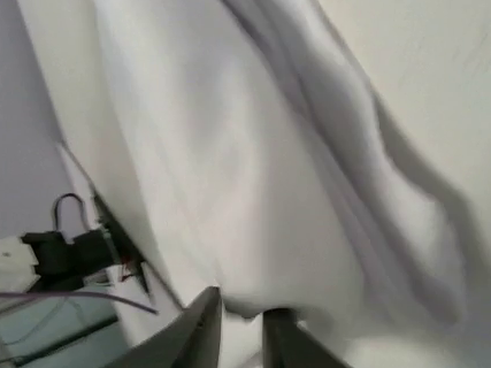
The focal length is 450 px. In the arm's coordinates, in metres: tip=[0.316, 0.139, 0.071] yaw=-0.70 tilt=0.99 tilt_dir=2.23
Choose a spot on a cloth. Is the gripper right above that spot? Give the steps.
Cloth: pixel (278, 201)
Where the gripper would land: (241, 296)
Gap right in the picture ≈ -0.008 m (measured in the arm's xy plane; from this camera angle, the point appears right of the landing spot)
Gap up in the picture ≈ 0.026 m
Picture right, in the arm's axes = (cos(yaw), sin(yaw)) = (cos(-0.70), sin(-0.70)) = (0.765, -0.644)
Picture up, in the arm's axes = (-sin(yaw), cos(yaw)) = (0.644, 0.765)
Move = gap right × picture right + gap up × picture up = -0.008 × (0.765, -0.644) + 0.026 × (0.644, 0.765) = (0.011, 0.025) m
New position = tip + move = (0.316, 0.139) + (0.011, 0.025) = (0.327, 0.164) m
Length of the move = √(0.011² + 0.025²) = 0.027 m
Lined up (within 0.02 m)? 0.027 ≥ 0.02, so no
